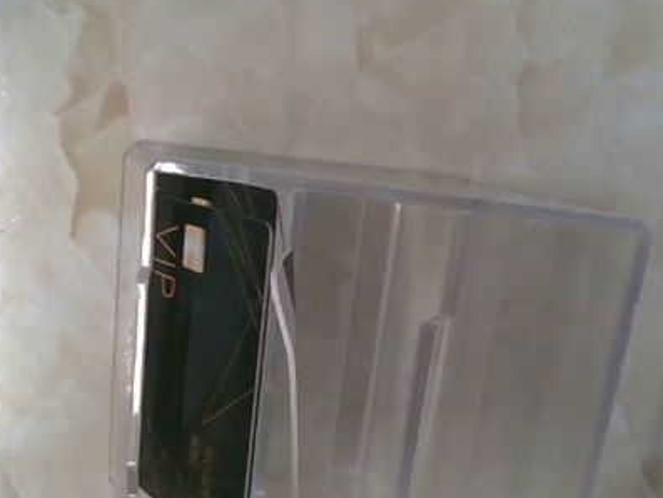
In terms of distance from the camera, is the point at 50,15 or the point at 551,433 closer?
the point at 50,15

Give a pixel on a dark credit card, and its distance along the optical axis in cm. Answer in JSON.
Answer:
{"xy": [204, 355], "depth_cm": 15.1}

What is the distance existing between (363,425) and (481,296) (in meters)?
0.052

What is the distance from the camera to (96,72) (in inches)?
7.10

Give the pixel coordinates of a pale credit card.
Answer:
(294, 403)

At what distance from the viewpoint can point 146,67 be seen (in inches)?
7.10

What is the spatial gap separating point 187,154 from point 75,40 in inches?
1.68

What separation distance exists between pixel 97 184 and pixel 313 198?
0.201 feet

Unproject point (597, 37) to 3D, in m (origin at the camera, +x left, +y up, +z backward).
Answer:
(-0.070, 0.056, -0.181)

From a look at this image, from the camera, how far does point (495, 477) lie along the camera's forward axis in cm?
20.0

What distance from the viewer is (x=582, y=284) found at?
19.1 centimetres

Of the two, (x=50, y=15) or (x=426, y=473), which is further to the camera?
(x=426, y=473)

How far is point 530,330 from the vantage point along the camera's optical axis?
0.633 feet

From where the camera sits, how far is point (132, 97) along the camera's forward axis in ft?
0.595

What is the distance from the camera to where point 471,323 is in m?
0.192

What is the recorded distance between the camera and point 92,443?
197mm

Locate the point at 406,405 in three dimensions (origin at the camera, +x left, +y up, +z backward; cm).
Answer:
(-2.2, -4.7, -19.6)

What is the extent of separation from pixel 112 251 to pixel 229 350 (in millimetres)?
61

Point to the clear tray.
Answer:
(513, 370)
